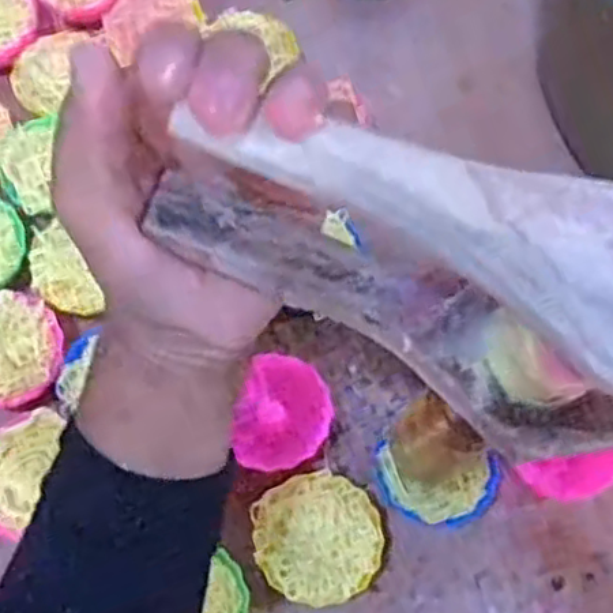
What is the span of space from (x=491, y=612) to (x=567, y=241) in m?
0.25

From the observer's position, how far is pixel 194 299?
0.29m

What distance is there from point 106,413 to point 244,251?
0.07 m

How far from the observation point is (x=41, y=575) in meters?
0.31

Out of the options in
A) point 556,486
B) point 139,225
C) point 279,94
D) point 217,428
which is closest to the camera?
point 279,94

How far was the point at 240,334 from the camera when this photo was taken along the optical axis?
0.994 feet

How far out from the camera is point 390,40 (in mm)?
572

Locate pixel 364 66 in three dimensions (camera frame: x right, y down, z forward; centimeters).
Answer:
(3.7, -15.5, 55.8)

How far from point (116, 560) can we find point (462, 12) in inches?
17.07

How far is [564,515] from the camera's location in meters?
0.45

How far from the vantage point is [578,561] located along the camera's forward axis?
0.44 m

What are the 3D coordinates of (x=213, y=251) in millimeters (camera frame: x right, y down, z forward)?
(-30, -18, 279)

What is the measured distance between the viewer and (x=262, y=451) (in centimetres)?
43.7

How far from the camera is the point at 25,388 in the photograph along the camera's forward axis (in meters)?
0.45

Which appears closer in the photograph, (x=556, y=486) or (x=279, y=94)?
(x=279, y=94)

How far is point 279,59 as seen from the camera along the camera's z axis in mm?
510

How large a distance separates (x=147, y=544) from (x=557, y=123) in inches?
14.72

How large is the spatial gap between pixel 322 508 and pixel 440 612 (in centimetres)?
8.2

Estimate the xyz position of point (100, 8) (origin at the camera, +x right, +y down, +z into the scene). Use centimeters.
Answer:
(-12.9, -18.6, 53.8)

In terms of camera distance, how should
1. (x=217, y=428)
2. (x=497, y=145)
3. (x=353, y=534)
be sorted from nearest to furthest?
(x=217, y=428), (x=353, y=534), (x=497, y=145)

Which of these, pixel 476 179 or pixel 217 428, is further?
pixel 217 428

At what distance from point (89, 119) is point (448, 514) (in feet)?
0.90

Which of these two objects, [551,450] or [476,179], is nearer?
[476,179]
